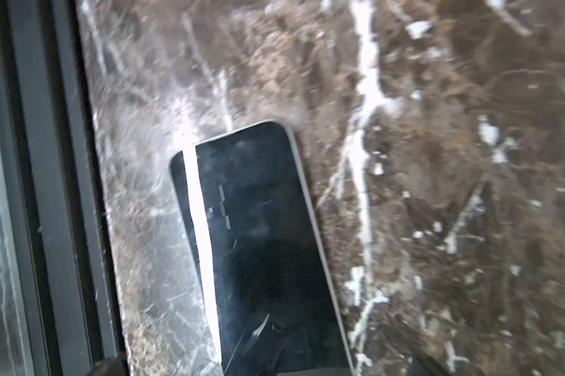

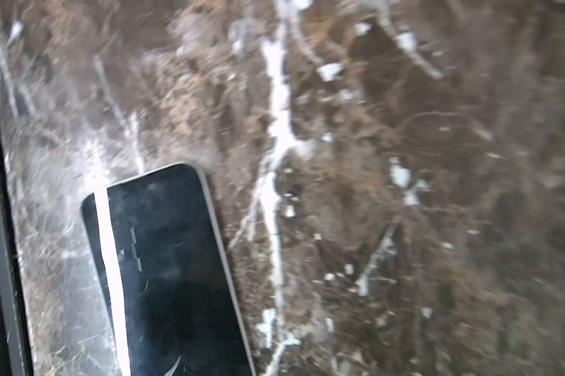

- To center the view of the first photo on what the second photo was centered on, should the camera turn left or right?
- right
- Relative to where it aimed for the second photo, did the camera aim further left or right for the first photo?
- left
